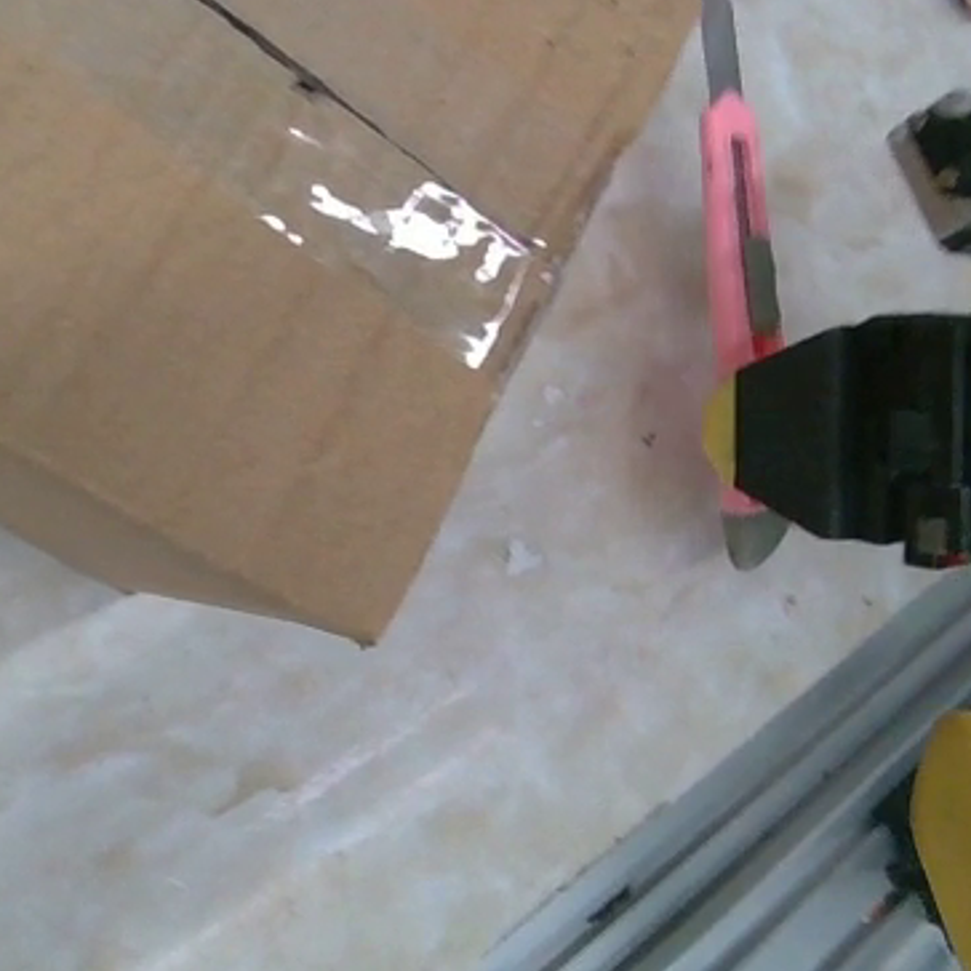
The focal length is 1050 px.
Would it be wrong to say the metal blade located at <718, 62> is in the left half of the picture?
[A] no
[B] yes
B
Pushing it toward the image centre, which direction does the box located at <121, 116> go: left or right?
[A] left
[B] right
B
